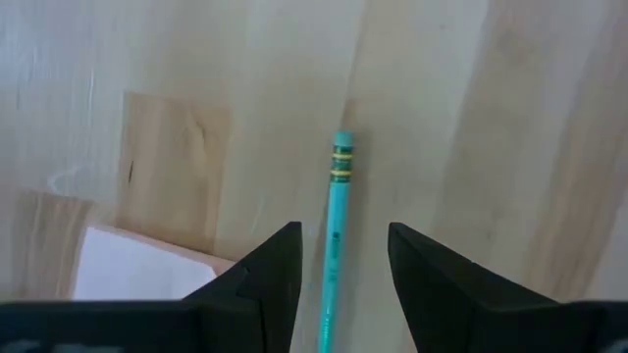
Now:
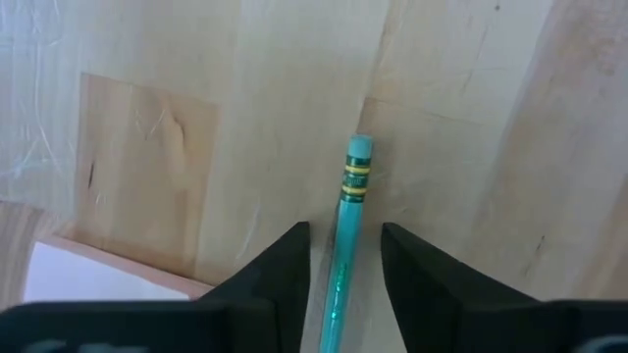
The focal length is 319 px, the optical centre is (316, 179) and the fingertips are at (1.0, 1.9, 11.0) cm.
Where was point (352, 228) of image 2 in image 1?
[342, 203]
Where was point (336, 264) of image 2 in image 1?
[330, 234]
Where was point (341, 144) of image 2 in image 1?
[328, 138]
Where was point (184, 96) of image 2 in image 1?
[204, 106]
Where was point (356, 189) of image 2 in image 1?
[343, 172]
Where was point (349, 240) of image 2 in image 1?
[340, 214]
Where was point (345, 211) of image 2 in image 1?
[335, 190]
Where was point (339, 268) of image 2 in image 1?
[333, 238]
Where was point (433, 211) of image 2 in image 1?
[404, 186]
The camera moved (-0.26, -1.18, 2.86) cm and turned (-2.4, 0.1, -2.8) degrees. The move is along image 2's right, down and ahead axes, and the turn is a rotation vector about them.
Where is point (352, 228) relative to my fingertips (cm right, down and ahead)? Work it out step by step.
Match in image 1: (342, 203)
Lens distortion: small
Without the rotation = (342, 203) rotated by (2.4, -0.1, 2.8) degrees = (341, 191)
Disparity in y = 191 − 228 = -37 px
Pixels from centre = 191 − 179 = 12 px
Depth = (focal length × move down − pixels from centre × move ahead) ÷ disparity = (319 × (-1.18) − 12 × 2.86) ÷ (-37) = (-376.42 − 34.32) ÷ (-37) = -410.74 ÷ (-37) = 11.1 cm
Right of the camera = (x − centre x) × depth ÷ focal length = (352 − 316) × 11.1 ÷ 319 = 1.3 cm
Down from the camera = (y − centre y) × depth ÷ focal length = (228 − 179) × 11.1 ÷ 319 = 1.7 cm
From the fingertips = (right, down, depth) − fingertips = (1.3, 1.7, 11.1) − (1.0, 1.9, 11.0) = (0.3, -0.2, 0.1) cm
Is that point where the fingertips would close? yes
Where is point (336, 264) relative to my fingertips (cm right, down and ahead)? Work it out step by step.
Match in image 1: (330, 234)
Lens distortion: small
Without the rotation = (330, 234) rotated by (2.4, -0.1, 2.8) degrees = (327, 221)
Disparity in y = 221 − 264 = -43 px
Pixels from centre = 221 − 179 = 42 px
Depth = (focal length × move down − pixels from centre × move ahead) ÷ disparity = (319 × (-1.18) − 42 × 2.86) ÷ (-43) = (-376.42 − 120.12) ÷ (-43) = -496.54 ÷ (-43) = 11.5 cm
Right of the camera = (x − centre x) × depth ÷ focal length = (336 − 316) × 11.5 ÷ 319 = 0.7 cm
Down from the camera = (y − centre y) × depth ÷ focal length = (264 − 179) × 11.5 ÷ 319 = 3.1 cm
From the fingertips = (right, down, depth) − fingertips = (0.7, 3.1, 11.5) − (1.0, 1.9, 11.0) = (-0.3, 1.2, 0.5) cm
Is that point where the fingertips would close? maybe
